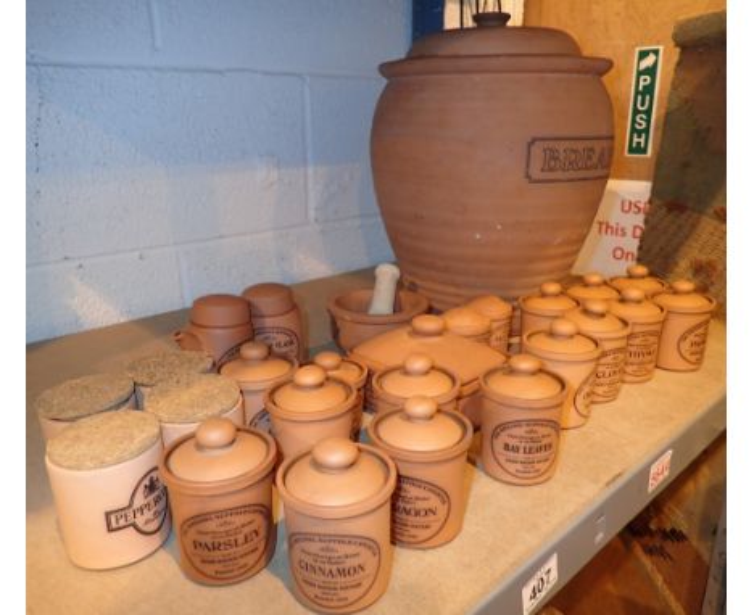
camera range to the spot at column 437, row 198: 0.932 m
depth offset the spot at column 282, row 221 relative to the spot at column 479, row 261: 0.242 m
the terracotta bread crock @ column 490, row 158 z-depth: 0.899 m
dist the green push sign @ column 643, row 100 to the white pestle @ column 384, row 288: 0.550 m
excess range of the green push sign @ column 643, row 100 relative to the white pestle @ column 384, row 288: 0.311 m
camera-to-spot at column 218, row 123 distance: 1.091 m
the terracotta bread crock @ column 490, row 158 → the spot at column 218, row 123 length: 0.372 m
